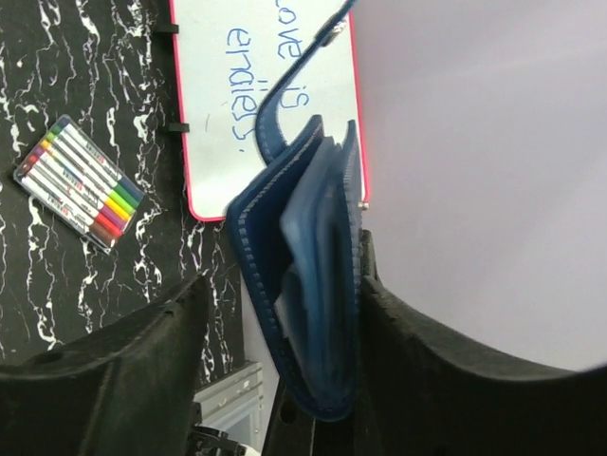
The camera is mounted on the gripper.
* **additional distance point (402, 182) beyond point (386, 433):** 0.590 m
* **additional distance point (465, 69) beyond point (450, 404):** 0.588 m
* **point (168, 253) depth from viewpoint:** 0.624 m
* **spatial distance point (465, 69) to point (156, 25):** 0.485 m
* **sensor-to-point (156, 25) distance:** 0.624 m
* **point (564, 134) distance to camera:** 0.589 m
* **estimated 3D distance, point (168, 253) to point (564, 134):** 0.602 m
* **distance from point (450, 404) to point (386, 433):** 0.046 m
